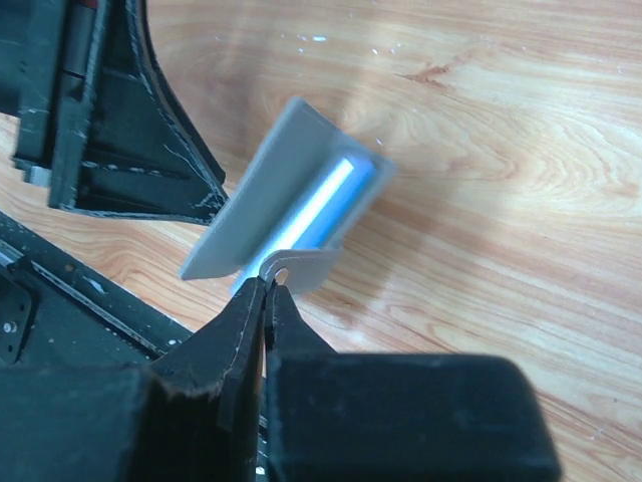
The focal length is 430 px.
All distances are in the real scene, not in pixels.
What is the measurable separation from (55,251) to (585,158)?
390 mm

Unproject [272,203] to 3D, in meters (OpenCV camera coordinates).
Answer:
(-0.023, -0.018, 0.199)

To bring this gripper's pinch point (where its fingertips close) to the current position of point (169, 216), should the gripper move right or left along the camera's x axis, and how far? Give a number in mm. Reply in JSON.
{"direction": "left", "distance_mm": 56}

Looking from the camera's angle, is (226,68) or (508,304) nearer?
(508,304)

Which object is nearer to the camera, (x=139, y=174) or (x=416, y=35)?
(x=139, y=174)

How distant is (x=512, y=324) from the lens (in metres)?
0.223

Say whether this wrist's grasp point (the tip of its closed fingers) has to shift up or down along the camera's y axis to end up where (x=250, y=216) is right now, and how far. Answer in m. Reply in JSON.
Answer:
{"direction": "up", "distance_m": 0.028}

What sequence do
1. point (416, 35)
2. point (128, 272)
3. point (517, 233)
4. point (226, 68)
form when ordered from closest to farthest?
point (517, 233) < point (416, 35) < point (226, 68) < point (128, 272)

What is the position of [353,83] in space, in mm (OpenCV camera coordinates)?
(19, -94, 259)

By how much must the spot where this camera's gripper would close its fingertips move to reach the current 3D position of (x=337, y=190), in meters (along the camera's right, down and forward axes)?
(0.026, -0.040, 0.050)

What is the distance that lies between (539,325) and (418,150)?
4.26 inches

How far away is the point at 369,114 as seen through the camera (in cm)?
25.5

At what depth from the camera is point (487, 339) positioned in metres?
0.226

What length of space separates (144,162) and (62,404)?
17.6 cm

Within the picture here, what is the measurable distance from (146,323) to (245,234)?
163 millimetres

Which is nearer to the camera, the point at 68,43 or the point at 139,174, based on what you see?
the point at 68,43

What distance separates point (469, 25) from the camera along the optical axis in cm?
23.6

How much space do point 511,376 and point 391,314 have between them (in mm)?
212

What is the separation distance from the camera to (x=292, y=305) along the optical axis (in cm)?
11.6

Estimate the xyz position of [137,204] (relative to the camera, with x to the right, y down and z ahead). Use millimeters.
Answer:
(-87, -17, 198)

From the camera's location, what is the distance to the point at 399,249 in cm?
24.5

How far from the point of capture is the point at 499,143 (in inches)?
8.98

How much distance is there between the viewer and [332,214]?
201mm

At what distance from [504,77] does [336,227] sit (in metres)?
0.119

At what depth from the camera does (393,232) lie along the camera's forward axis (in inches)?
9.69

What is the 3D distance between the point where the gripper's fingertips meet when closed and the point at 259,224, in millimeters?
61

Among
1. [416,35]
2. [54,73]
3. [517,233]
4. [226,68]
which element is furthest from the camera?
[226,68]
